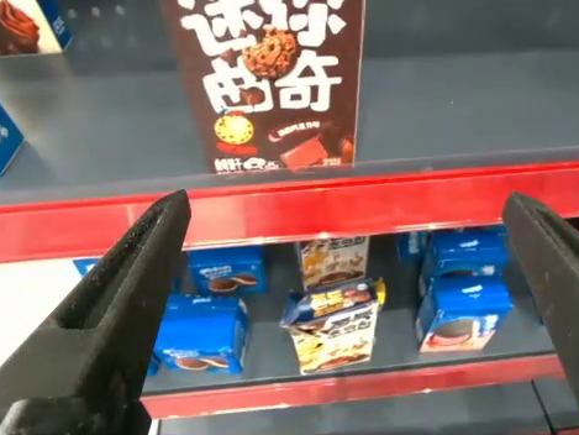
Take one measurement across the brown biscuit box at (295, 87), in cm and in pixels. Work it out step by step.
Real size ≈ 9.0 cm
Edge pixels: (185, 87), (358, 87)
Apparent size = 358 - 185 = 173 px
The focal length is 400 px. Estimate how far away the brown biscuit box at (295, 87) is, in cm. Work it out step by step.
Distance = focal length * real size / apparent size = 400 * 9.0 / 173 = 20.8 cm
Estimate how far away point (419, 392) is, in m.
0.636
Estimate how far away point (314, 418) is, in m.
0.837
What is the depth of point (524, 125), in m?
0.283
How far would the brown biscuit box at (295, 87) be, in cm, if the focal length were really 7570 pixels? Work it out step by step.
Distance = focal length * real size / apparent size = 7570 * 9.0 / 173 = 393.8 cm
